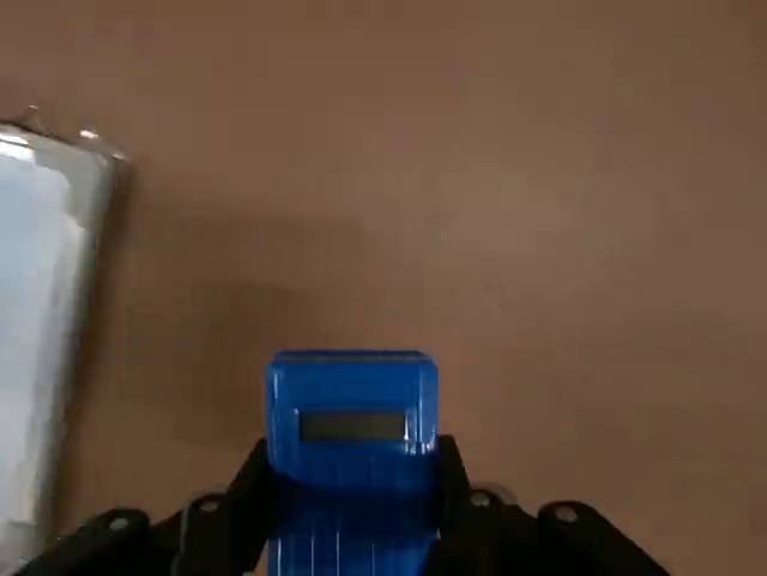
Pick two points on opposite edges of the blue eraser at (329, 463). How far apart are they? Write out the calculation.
True size ~ 4.7 cm
Edge pixels: (270, 463), (436, 463)
Size in pixels = 436 - 270 = 166 px
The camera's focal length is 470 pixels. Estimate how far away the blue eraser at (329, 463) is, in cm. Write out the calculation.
Distance from the camera = focal length * true size / size in pixels = 470 * 4.7 / 166 = 13.3 cm
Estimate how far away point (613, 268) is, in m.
0.322
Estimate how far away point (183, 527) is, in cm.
9.9
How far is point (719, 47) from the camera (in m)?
0.304
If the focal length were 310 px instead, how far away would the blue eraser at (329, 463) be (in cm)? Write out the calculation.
Distance from the camera = focal length * true size / size in pixels = 310 * 4.7 / 166 = 8.8 cm
